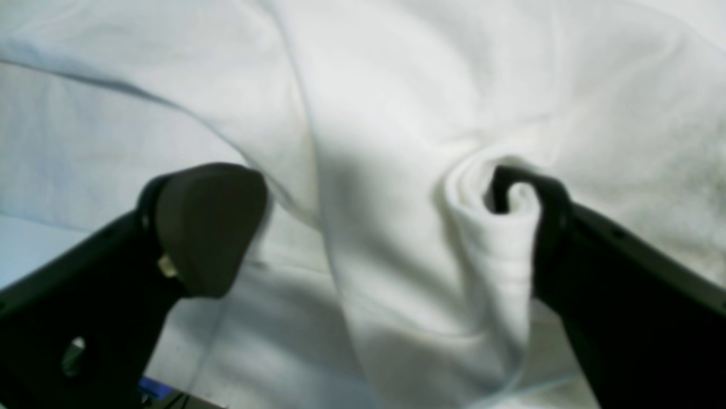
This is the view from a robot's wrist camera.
Input: Tell me the distance from the viewpoint to the surface at [678, 116]. Use mm. Digits only.
Output: 129
Input: Tell me the distance from the viewpoint to the T-shirt at pixel [385, 142]. Use mm. Digits only.
Output: 143
Input: Tell me the distance from the viewpoint to the surface at [611, 17]. Use mm. Digits only.
Output: 111
Input: Tell me the distance from the viewpoint to the surface at [376, 338]. Use mm. Digits only.
Output: 150
Input: Tell me the distance from the viewpoint to the surface at [378, 55]. Use mm. Digits only.
Output: 145
Input: Tell me the distance from the viewpoint to the surface at [667, 136]. Use mm. Digits only.
Output: 131
Input: What's the depth to the surface at [374, 121] (mm)? Digits only.
Output: 145
Input: What distance separates the surface at [271, 218] from the camera (mm)? Digits only.
Output: 167
